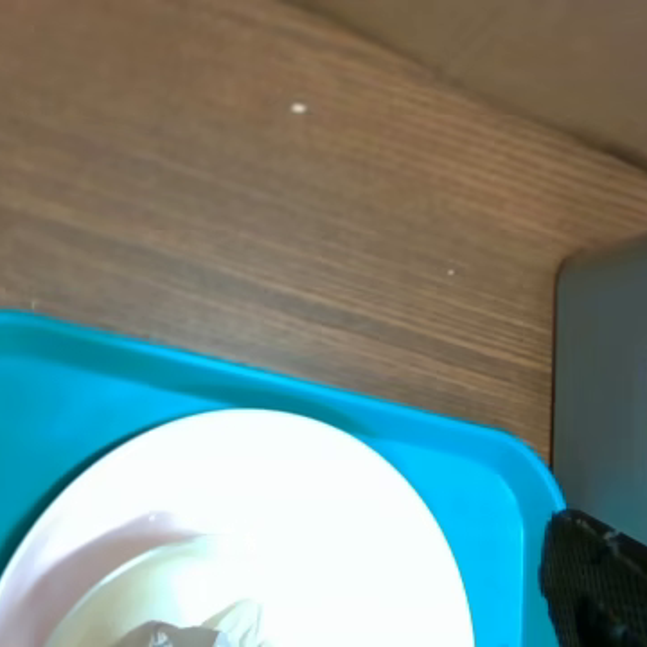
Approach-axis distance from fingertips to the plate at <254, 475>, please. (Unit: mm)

The plate at <254, 475>: 107mm.

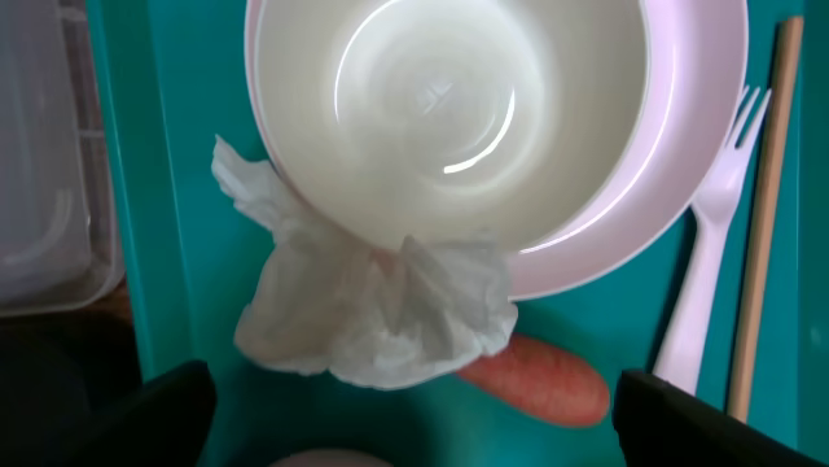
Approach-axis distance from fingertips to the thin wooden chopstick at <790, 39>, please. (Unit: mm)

The thin wooden chopstick at <790, 39>: 119mm.

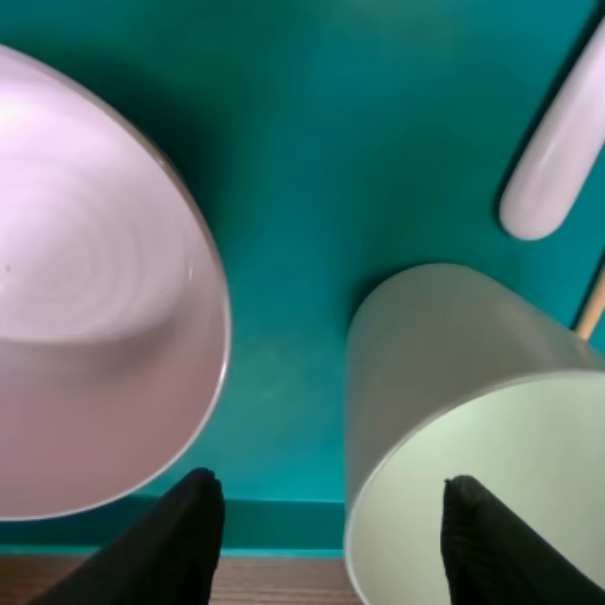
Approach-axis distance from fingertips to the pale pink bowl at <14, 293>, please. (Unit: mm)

The pale pink bowl at <14, 293>: 80mm.

